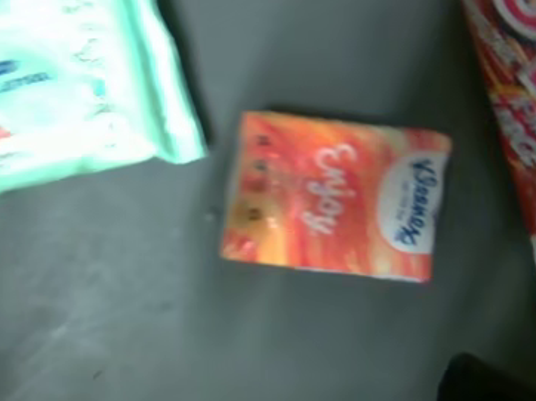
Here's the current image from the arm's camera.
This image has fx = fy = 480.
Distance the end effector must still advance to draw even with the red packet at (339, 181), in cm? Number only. 7.9
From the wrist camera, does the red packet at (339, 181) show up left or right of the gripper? right
